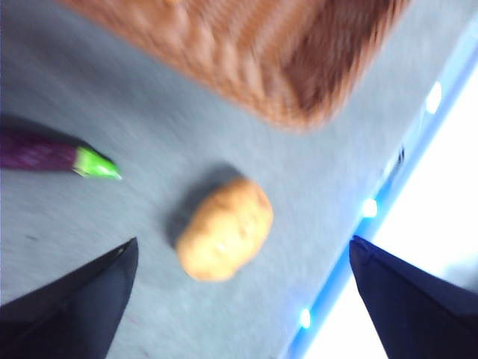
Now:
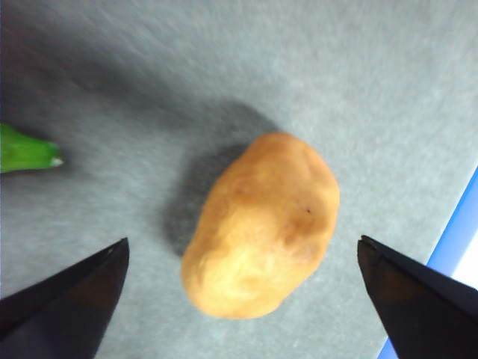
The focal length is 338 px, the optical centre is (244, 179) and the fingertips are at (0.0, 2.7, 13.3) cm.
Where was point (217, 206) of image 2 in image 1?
[207, 211]
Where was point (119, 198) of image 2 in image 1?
[145, 203]
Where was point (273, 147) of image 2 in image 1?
[241, 186]
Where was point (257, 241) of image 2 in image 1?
[226, 232]
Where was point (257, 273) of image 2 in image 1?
[223, 249]
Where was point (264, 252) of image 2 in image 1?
[229, 238]
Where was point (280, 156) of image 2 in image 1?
[244, 191]
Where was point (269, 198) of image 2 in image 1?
[236, 210]
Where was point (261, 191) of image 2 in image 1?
[231, 206]
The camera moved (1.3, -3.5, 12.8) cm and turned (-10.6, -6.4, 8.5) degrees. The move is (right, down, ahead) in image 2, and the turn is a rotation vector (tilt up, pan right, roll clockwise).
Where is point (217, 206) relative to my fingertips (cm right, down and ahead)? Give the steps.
Same point in image 1: (207, 211)
Lens distortion: small
Without the rotation = (207, 211) rotated by (10.6, 6.4, -8.5) degrees = (245, 151)
Disparity in y = 151 − 206 = -55 px
Pixels from centre = 151 − 179 = -28 px
Depth = (focal length × move down − pixels from centre × move ahead) / disparity = (338 × (-3.5) − (-28) × 12.8) / (-55) = (-1183 − (-358.4)) / (-55) = -824.6 / (-55) = 15.0 cm
Right of the camera = (x − centre x) × depth / focal length = (217 − 244) × 15.0 / 338 = -1.2 cm
Down from the camera = (y − centre y) × depth / focal length = (206 − 179) × 15.0 / 338 = 1.2 cm
From the fingertips = (right, down, depth) − fingertips = (-1.2, 1.2, 15.0) − (0.0, 2.7, 13.3) = (-1.2, -1.5, 1.7) cm
Is that point where the fingertips would close? no
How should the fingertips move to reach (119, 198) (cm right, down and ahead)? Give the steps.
Same point in image 1: (145, 203)
Lens distortion: small
Without the rotation = (145, 203) rotated by (10.6, 6.4, -8.5) degrees = (185, 152)
Disparity in x = 185 − 119 = 66 px
Pixels from centre = 185 − 244 = -59 px
Depth = (focal length × move right − pixels from centre × move ahead) / disparity = (338 × 1.3 − (-59) × 12.8) / 66 = (439.4 − (-755.2)) / 66 = 1194.6 / 66 = 18.1 cm
Right of the camera = (x − centre x) × depth / focal length = (119 − 244) × 18.1 / 338 = -6.7 cm
Down from the camera = (y − centre y) × depth / focal length = (198 − 179) × 18.1 / 338 = 1.0 cm
From the fingertips = (right, down, depth) − fingertips = (-6.7, 1.0, 18.1) − (0.0, 2.7, 13.3) = (-6.7, -1.7, 4.8) cm
Is that point where the fingertips would close? no
